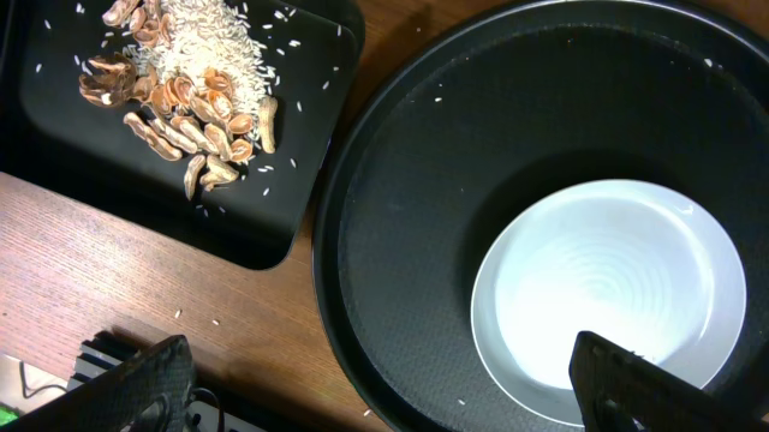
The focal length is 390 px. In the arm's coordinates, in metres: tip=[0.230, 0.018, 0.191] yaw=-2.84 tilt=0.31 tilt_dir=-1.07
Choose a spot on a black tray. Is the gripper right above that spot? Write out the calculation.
Black tray: at (583, 91)
Going straight down, the gripper lands at: (401, 220)
Error right in the image ≈ 0.125 m
Error up in the image ≈ 0.094 m
Image right, in the arm's axes = (cos(yaw), sin(yaw)) = (cos(-2.84), sin(-2.84)) = (-0.955, -0.297)
Image up, in the arm's axes = (-sin(yaw), cos(yaw)) = (0.297, -0.955)
Move = error right × image right + error up × image up = 0.125 × (-0.955, -0.297) + 0.094 × (0.297, -0.955) = (-0.091, -0.127) m
Target = tip + move = (0.230, 0.018) + (-0.091, -0.127) = (0.139, -0.109) m
Length of the move = √((-0.091)² + (-0.127)²) = 0.156 m
Lined up (within 0.02 m)? 0.156 ≥ 0.02, so no
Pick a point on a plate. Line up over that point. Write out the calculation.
Plate: at (613, 263)
Going straight down, the gripper lands at: (401, 220)
Error right in the image ≈ 0.157 m
Error up in the image ≈ -0.028 m
Image right, in the arm's axes = (cos(yaw), sin(yaw)) = (cos(-2.84), sin(-2.84)) = (-0.955, -0.297)
Image up, in the arm's axes = (-sin(yaw), cos(yaw)) = (0.297, -0.955)
Move = error right × image right + error up × image up = 0.157 × (-0.955, -0.297) + (-0.028) × (0.297, -0.955) = (-0.158, -0.020) m
Target = tip + move = (0.230, 0.018) + (-0.158, -0.020) = (0.072, -0.002) m
Length of the move = √((-0.158)² + (-0.020)²) = 0.159 m
Lined up already (within 0.02 m)? 0.159 ≥ 0.02, so no
